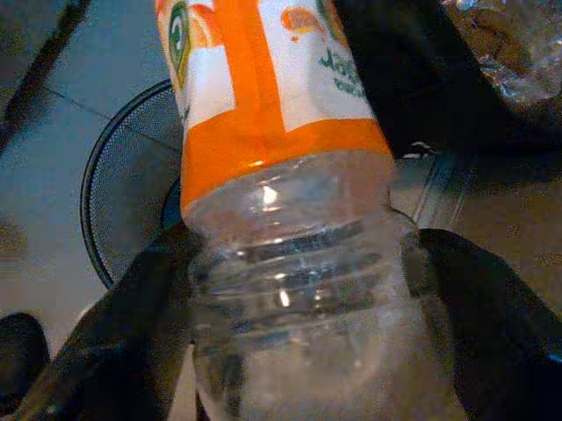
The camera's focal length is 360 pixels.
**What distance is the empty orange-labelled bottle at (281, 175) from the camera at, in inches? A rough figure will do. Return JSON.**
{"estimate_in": 3}

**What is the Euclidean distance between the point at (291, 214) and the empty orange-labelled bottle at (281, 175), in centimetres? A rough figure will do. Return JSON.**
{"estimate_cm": 1}

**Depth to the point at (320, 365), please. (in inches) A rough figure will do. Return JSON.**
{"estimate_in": 3}

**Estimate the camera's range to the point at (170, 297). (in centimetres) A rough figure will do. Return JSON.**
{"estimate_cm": 7}

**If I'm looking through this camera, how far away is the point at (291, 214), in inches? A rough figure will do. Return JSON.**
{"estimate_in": 3}

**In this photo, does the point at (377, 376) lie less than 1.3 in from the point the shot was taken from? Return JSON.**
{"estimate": false}

